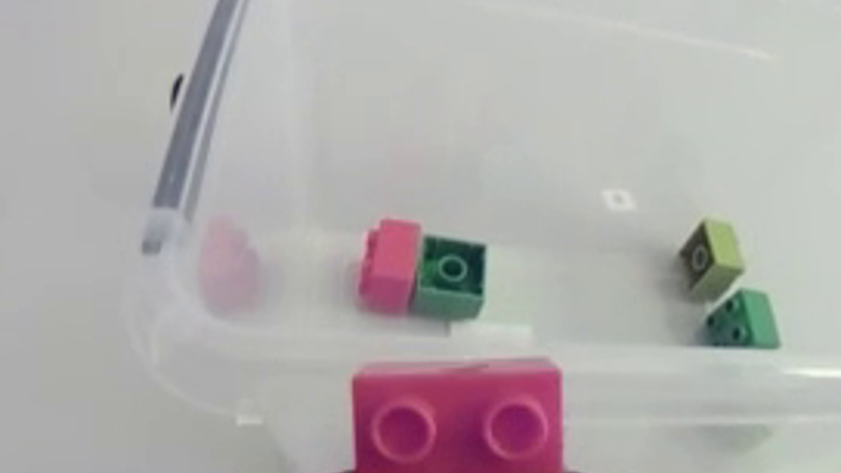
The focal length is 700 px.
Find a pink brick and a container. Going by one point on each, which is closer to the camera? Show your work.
Pink brick: pixel (459, 421), depth ≈ 10.4 cm
Container: pixel (545, 81), depth ≈ 28.1 cm
Comparison: 10.4 < 28.1
Closer: pink brick
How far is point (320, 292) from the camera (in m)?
0.330
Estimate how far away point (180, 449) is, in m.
0.282
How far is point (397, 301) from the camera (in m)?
0.318
